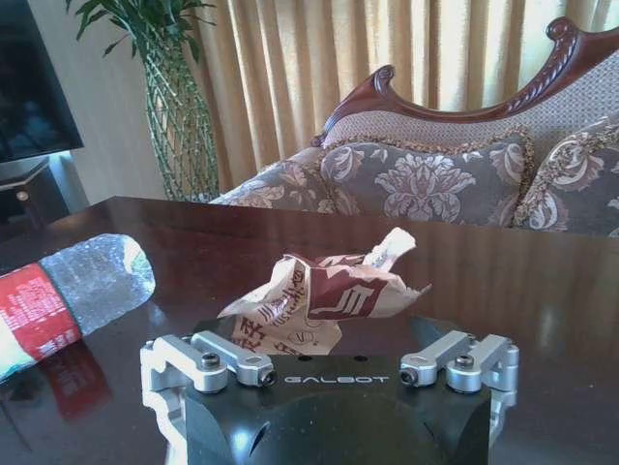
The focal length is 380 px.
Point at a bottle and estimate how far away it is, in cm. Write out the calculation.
Position in the image: (65, 295)
Endpoints: (45, 257), (82, 336)
Size in pixels = sqrt((82 - 45)^2 + (336 - 257)^2) = 87 px
True size ≈ 6.1 cm
Depth = focal length * true size / size in pixels = 380 * 6.1 / 87 = 26.6 cm
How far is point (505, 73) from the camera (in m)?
1.72
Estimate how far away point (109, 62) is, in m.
2.35
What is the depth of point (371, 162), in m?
1.33
